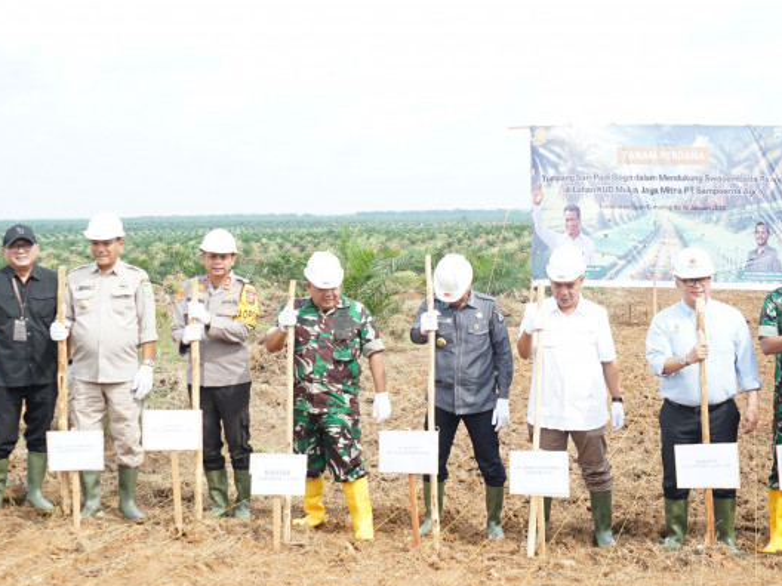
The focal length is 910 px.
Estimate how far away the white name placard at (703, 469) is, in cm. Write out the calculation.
Edges: (675, 466), (739, 466)
Actual span: about 37.0 cm
Span in the image = 739 - 675 = 64 px
Distance = focal length * actual span / span in the image = 910 * 37.0 / 64 = 526.1 cm
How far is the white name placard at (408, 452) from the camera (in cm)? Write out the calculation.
Edges: (377, 452), (438, 452)
Actual span: about 36.4 cm
Span in the image = 438 - 377 = 61 px
Distance = focal length * actual span / span in the image = 910 * 36.4 / 61 = 543.0 cm
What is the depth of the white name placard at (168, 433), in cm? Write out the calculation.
Edges: (141, 430), (202, 430)
Actual span: about 38.2 cm
Span in the image = 202 - 141 = 61 px
Distance = focal length * actual span / span in the image = 910 * 38.2 / 61 = 569.9 cm
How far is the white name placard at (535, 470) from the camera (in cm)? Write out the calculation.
Edges: (508, 473), (569, 473)
Actual span: about 35.7 cm
Span in the image = 569 - 508 = 61 px
Distance = focal length * actual span / span in the image = 910 * 35.7 / 61 = 532.6 cm
